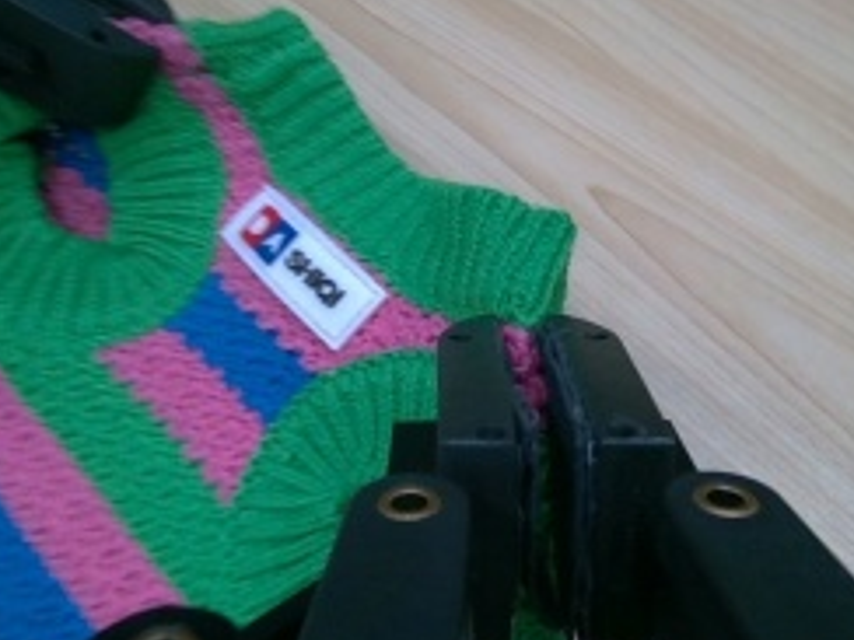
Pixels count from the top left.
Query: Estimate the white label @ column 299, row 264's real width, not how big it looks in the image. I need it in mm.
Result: 14 millimeters
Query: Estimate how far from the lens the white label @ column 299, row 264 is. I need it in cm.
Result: 13.9 centimeters
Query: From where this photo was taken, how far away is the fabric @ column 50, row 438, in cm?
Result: 13.3 centimeters
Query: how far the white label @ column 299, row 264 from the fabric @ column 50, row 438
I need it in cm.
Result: 5.3 centimeters
